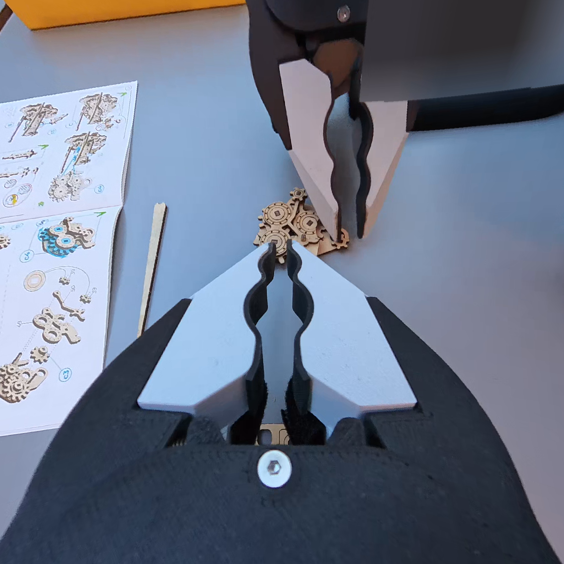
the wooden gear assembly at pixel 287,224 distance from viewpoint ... 19.3 centimeters.
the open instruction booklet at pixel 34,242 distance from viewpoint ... 20.9 centimeters.
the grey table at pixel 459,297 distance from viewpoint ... 17.7 centimeters.
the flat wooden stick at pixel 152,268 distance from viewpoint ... 19.8 centimeters.
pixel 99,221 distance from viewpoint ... 21.2 centimeters.
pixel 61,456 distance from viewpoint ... 5.8 centimeters.
